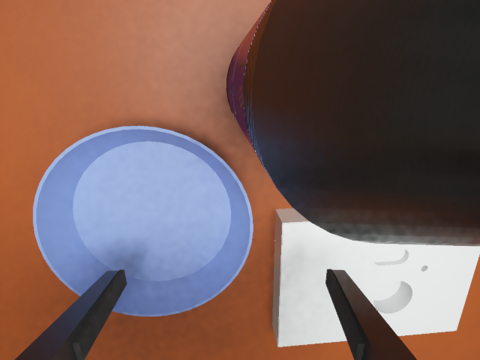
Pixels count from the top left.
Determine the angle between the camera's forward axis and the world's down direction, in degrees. 20 degrees
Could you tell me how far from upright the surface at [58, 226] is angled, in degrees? 28 degrees
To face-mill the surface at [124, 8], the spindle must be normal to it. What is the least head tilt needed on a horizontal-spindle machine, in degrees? 90 degrees
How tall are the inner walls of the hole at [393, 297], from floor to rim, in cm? 1 cm
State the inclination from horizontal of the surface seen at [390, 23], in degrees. 59 degrees
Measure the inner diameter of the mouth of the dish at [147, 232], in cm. 10 cm
